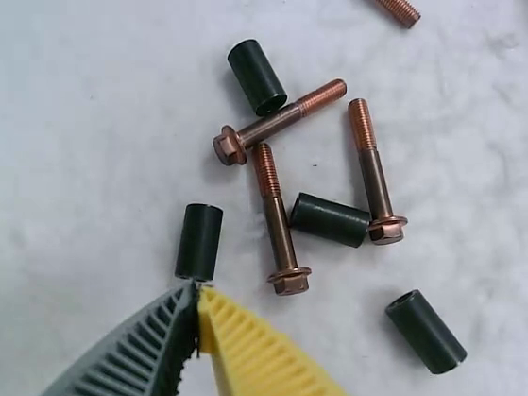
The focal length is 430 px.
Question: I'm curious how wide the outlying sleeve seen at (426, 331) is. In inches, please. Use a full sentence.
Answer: From the image, the width of the outlying sleeve seen at (426, 331) is estimated at 0.7 in.

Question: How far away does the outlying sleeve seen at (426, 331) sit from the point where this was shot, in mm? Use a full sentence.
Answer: From the viewpoint of this photo, the outlying sleeve seen at (426, 331) is 186 mm away.

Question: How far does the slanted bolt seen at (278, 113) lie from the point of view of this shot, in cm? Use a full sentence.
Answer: The slanted bolt seen at (278, 113) is at a depth of 21.1 cm.

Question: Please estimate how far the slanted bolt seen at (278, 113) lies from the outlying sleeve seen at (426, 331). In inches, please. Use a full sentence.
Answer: The direct distance between the slanted bolt seen at (278, 113) and the outlying sleeve seen at (426, 331) works out to 4.8 in.

